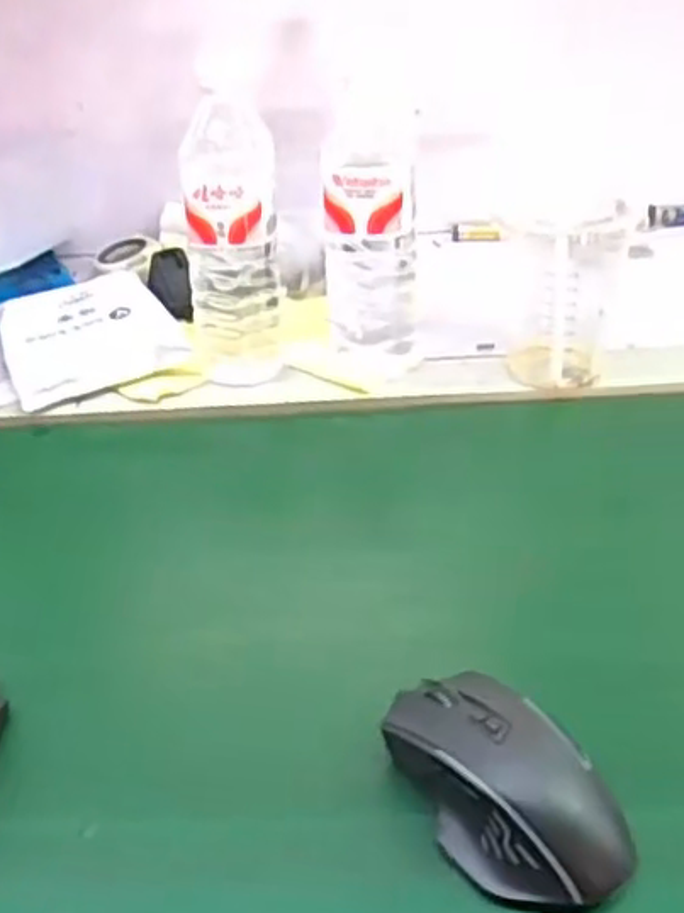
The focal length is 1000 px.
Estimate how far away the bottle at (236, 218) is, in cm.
69.2
